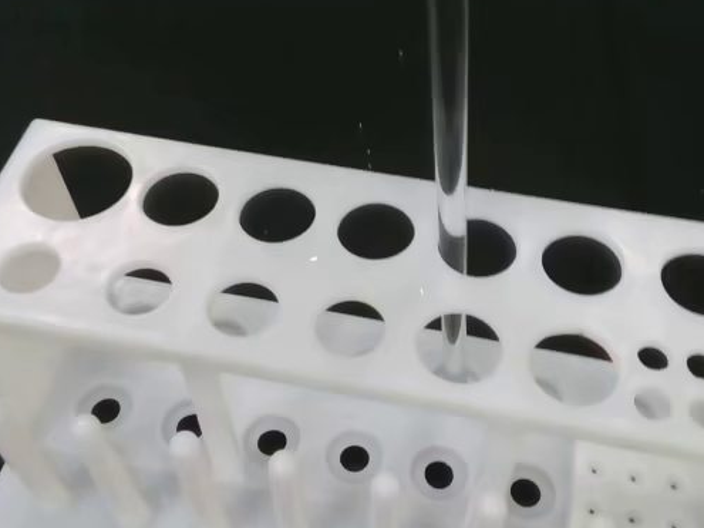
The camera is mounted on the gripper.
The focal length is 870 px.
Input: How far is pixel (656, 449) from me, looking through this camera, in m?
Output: Approximately 0.203 meters.
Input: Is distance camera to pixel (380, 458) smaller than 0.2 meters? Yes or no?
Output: No.
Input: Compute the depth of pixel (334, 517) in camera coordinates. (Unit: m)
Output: Approximately 0.276 meters.
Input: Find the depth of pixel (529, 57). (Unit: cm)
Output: Approximately 41.1 centimeters.
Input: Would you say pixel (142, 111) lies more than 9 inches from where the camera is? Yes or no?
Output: Yes.
